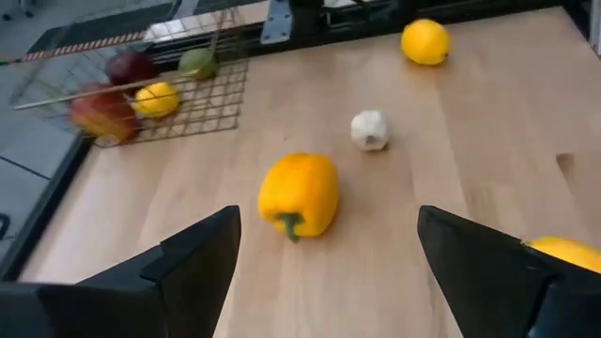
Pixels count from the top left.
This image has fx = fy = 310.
Question: I'm wondering whether the white garlic bulb at [368, 123] is less wide than 0.057 metres. (yes/no)
Answer: Yes

Question: I'm wondering whether the yellow pepper at [299, 188] is less wide than 0.2 metres. (yes/no)
Answer: Yes

Question: How far off is the white garlic bulb at [368, 123] from the yellow pepper at [299, 188], in m? Tell me briefly.
Answer: 0.119 metres or so.

Question: Range to the white garlic bulb at [368, 123], in m? Tell me briefly.
Answer: 0.336 metres.

